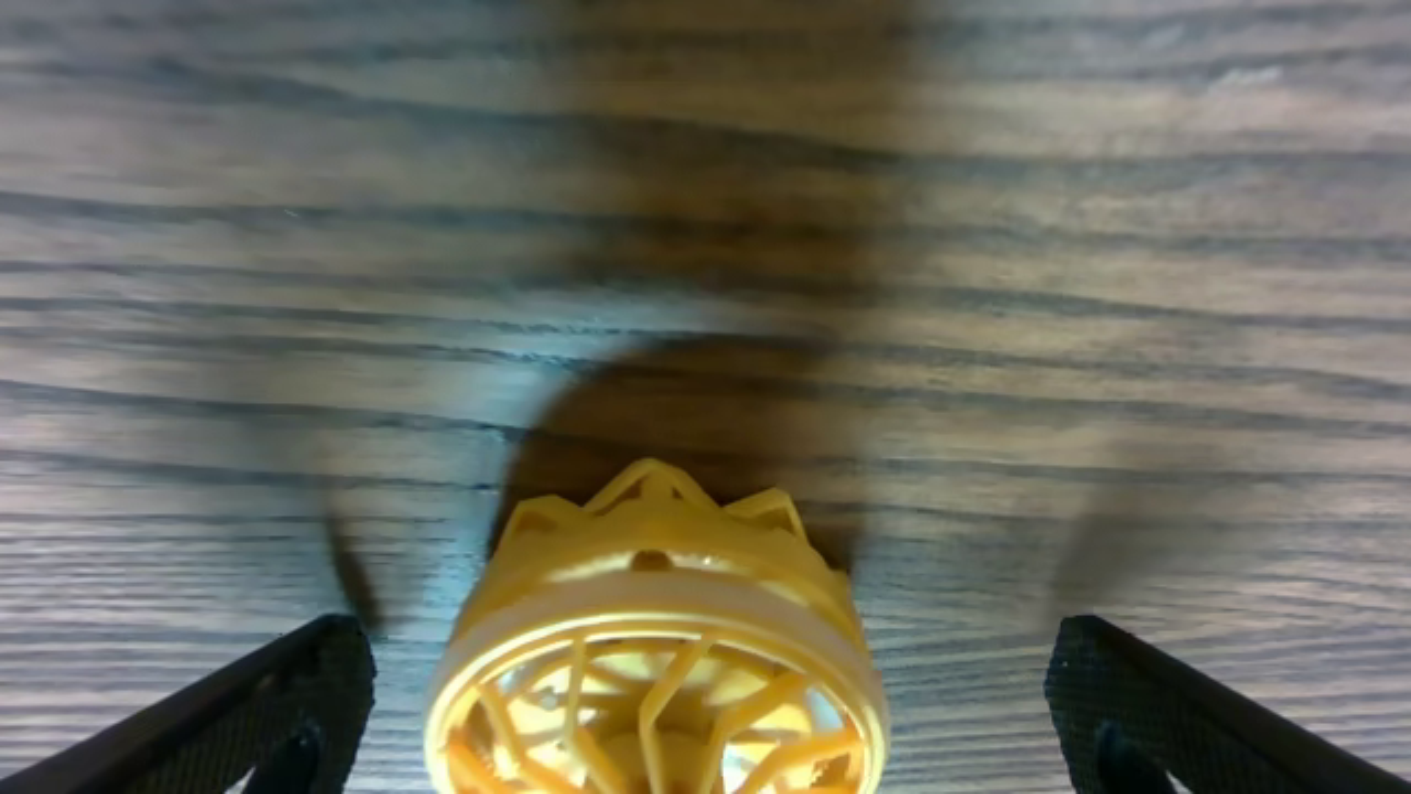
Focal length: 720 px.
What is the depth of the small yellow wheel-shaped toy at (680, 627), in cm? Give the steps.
True span ≈ 4.4 cm
Endpoints: (455, 627), (860, 627)
Span in pixels = 860 - 455 = 405 px
Depth = focal length * true span / span in pixels = 720 * 4.4 / 405 = 7.8 cm
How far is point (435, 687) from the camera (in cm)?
7.4
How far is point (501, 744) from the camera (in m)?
0.076
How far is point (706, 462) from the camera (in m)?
0.087
